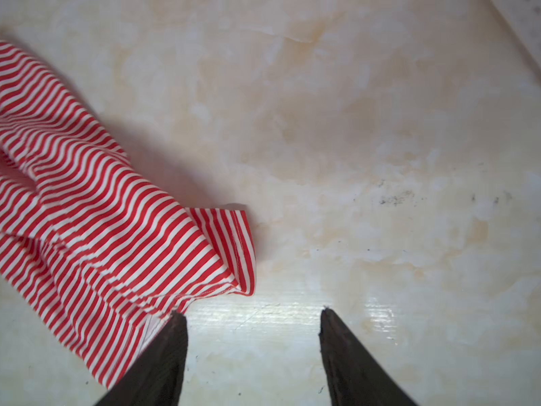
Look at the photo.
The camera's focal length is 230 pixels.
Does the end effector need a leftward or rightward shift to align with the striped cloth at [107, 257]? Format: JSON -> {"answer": "left"}
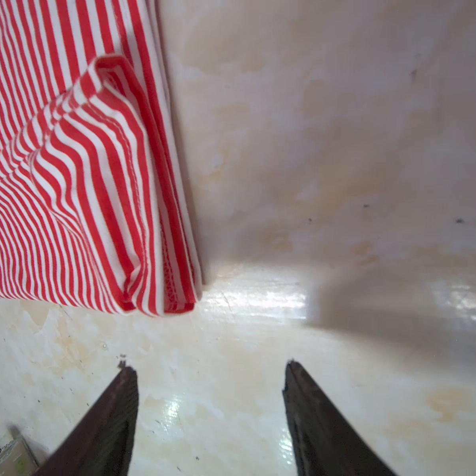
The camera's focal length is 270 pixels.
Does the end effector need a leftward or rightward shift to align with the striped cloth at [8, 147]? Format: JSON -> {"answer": "left"}
